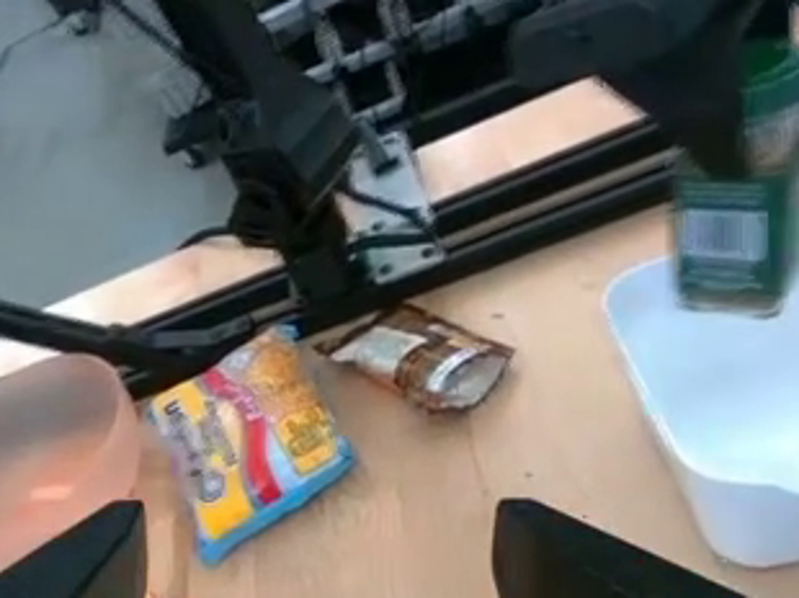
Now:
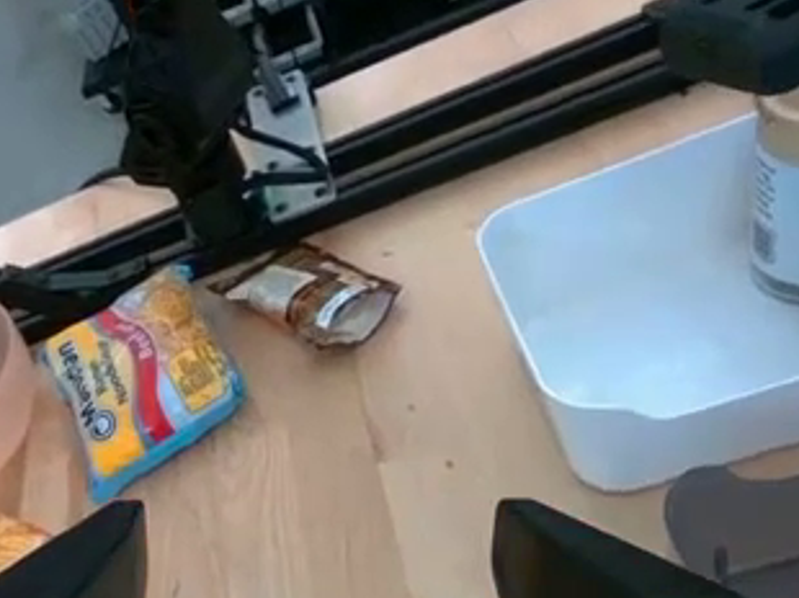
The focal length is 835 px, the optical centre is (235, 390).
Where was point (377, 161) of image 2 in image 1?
[483, 222]
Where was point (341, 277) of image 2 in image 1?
[451, 339]
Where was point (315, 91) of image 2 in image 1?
[415, 152]
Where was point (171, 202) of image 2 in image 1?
[274, 262]
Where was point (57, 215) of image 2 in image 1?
[158, 273]
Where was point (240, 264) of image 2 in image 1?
[344, 324]
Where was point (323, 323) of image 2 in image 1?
[434, 387]
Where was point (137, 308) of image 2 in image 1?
[244, 367]
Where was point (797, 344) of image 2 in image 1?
out of view
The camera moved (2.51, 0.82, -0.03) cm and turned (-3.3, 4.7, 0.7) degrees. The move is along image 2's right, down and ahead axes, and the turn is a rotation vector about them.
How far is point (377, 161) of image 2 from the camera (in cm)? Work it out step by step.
In image 1: (483, 222)
Lens distortion: small
With the camera's turn undone = (483, 222) rotated by (3.3, -4.7, -0.7) degrees = (411, 173)
Disparity in x = 411 - 377 = 34 px
Pixels from centre = 411 - 235 = 176 px
Depth = (focal length × move right - pixels from centre × move ahead) / disparity = (835 × 2.51 - 176 × (-0.03)) / 34 = (2095.85 - (-5.28)) / 34 = 2101.13 / 34 = 61.8 cm
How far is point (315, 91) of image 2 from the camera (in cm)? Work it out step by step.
In image 1: (415, 152)
Lens distortion: small
With the camera's turn undone = (415, 152) rotated by (3.3, -4.7, -0.7) degrees = (344, 101)
Disparity in x = 344 - 315 = 29 px
Pixels from centre = 344 - 235 = 109 px
Depth = (focal length × move right - pixels from centre × move ahead) / disparity = (835 × 2.51 - 109 × (-0.03)) / 29 = (2095.85 - (-3.27)) / 29 = 2099.12 / 29 = 72.4 cm
